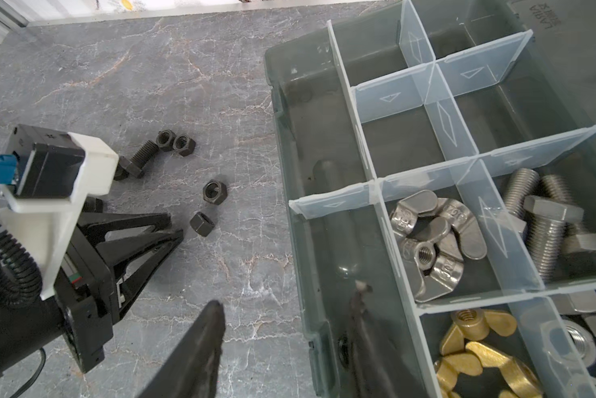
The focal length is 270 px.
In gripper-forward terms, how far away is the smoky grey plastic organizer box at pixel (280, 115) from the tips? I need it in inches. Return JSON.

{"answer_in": 6.5}

